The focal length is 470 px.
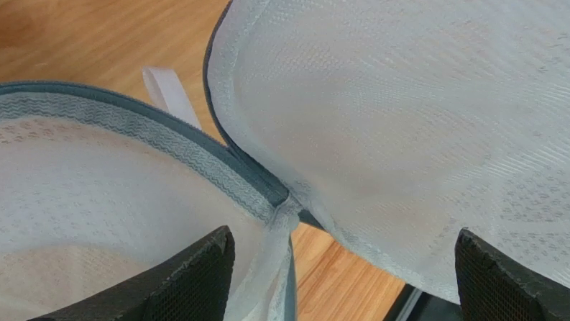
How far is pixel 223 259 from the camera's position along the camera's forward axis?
13.9 cm

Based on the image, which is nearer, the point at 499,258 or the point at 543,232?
the point at 499,258

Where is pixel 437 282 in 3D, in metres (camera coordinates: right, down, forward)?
(0.057, 0.046, 0.168)

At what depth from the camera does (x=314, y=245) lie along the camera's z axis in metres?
0.29

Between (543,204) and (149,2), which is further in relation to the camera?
(149,2)

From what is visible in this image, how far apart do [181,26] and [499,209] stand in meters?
0.20

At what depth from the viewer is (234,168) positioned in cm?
16.1

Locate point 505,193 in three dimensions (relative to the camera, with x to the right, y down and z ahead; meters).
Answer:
(0.070, 0.010, 0.140)

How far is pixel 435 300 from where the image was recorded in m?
0.34

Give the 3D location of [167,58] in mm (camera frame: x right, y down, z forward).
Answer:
(-62, -54, 263)

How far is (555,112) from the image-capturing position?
120 mm

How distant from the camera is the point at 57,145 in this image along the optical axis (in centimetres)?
15.2

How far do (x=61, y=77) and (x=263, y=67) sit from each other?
132 mm

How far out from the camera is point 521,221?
0.467 ft

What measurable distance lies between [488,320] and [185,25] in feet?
0.74

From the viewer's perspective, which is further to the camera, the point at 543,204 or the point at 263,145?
the point at 263,145

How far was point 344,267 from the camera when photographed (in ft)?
0.99

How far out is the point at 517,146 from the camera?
0.428 ft

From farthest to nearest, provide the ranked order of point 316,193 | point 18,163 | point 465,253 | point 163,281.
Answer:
point 316,193 > point 18,163 > point 465,253 > point 163,281

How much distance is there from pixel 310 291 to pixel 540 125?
19.4 centimetres

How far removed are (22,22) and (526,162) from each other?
8.79 inches

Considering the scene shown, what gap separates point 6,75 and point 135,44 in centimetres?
6.0

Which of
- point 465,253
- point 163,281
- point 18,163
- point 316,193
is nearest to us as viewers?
point 163,281
